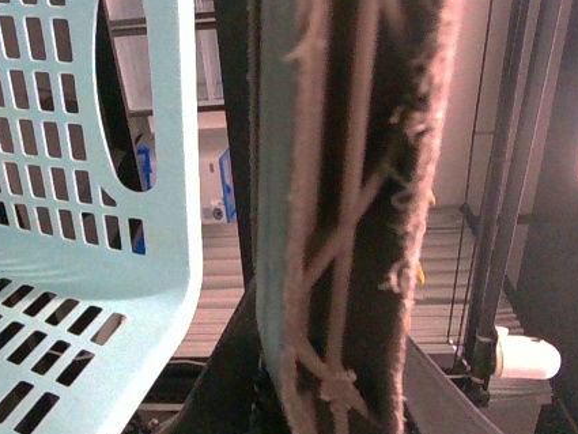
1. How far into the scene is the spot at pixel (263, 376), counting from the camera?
Looks like 0.074 metres.
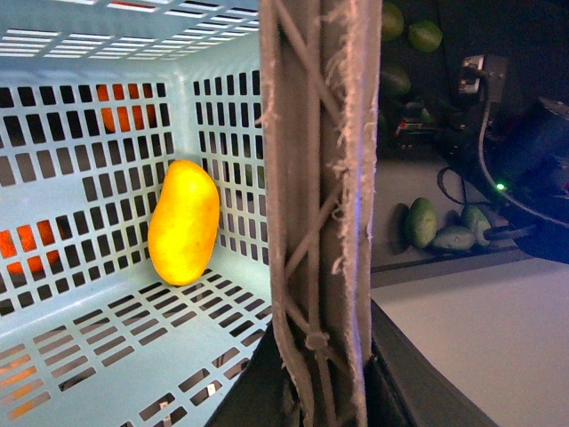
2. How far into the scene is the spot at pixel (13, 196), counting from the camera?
Looks like 0.256 metres.
